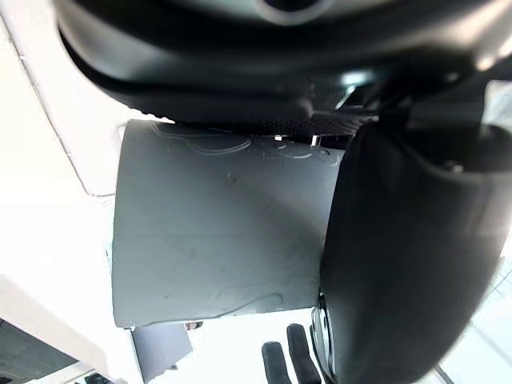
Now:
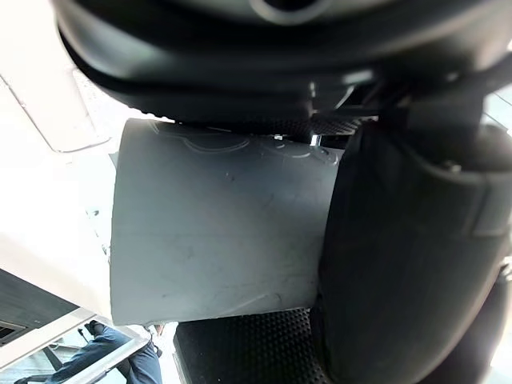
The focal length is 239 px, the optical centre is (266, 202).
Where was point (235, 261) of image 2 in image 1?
moved
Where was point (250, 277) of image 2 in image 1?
moved
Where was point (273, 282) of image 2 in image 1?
moved
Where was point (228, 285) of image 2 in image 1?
moved
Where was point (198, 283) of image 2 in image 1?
moved
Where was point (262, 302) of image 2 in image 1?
moved
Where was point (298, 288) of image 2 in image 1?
moved
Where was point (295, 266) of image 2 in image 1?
moved
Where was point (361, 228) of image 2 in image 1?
on the gripper
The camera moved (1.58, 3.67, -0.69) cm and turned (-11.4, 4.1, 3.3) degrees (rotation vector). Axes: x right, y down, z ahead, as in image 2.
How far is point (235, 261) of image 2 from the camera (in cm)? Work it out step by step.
In image 1: it moved, so can't triangulate
Depth ≈ 6.1 cm
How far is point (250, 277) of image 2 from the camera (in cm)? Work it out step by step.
In image 1: it moved, so can't triangulate
Depth ≈ 6.3 cm
